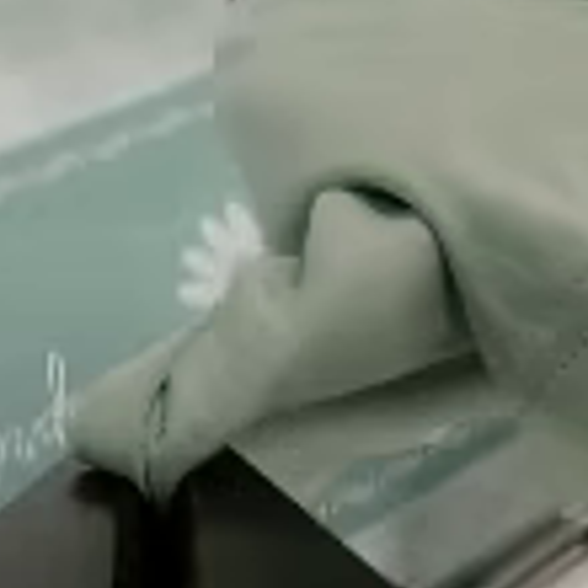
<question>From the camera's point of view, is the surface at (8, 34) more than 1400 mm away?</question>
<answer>no</answer>
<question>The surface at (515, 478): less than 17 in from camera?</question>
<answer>no</answer>
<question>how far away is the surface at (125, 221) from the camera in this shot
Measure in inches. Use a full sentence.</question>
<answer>Measured from the camera, the surface at (125, 221) is 25.3 in away.</answer>
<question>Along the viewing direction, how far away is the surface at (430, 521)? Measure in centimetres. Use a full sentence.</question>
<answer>The surface at (430, 521) is at a depth of 69.2 cm.</answer>
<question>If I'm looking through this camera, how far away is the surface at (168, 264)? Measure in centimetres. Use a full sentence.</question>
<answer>The depth of the surface at (168, 264) is 64.8 cm.</answer>
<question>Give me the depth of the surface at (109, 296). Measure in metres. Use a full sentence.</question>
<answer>The surface at (109, 296) is at a depth of 0.629 m.</answer>
